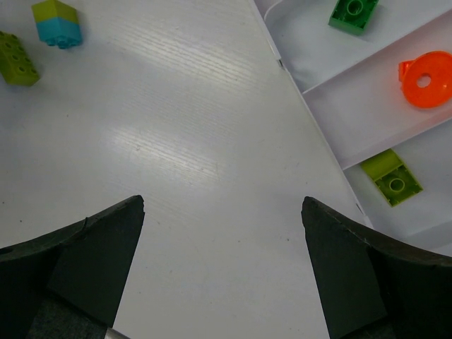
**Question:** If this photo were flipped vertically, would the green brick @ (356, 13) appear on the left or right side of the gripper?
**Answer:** right

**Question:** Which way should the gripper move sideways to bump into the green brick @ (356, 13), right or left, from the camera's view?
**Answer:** right

